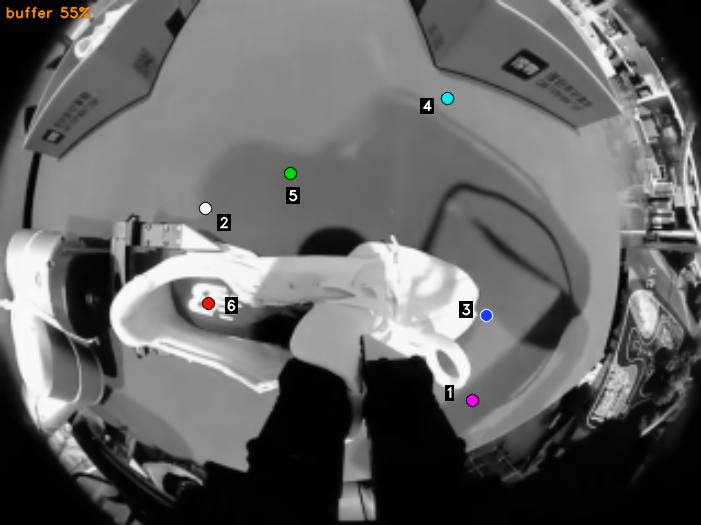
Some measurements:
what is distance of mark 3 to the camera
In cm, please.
About 24.4 cm.
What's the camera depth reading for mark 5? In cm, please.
20.7 cm, roughly.
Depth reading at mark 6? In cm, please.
The depth is 16.3 cm.
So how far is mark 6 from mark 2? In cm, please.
It's about 9.9 cm.
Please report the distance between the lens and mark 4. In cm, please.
22.3 cm.
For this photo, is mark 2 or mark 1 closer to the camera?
Mark 2 is nearer the lens.
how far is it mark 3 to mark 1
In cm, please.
Around 13.8 cm.
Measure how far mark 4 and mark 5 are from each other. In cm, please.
Best guess: 20.7 cm.
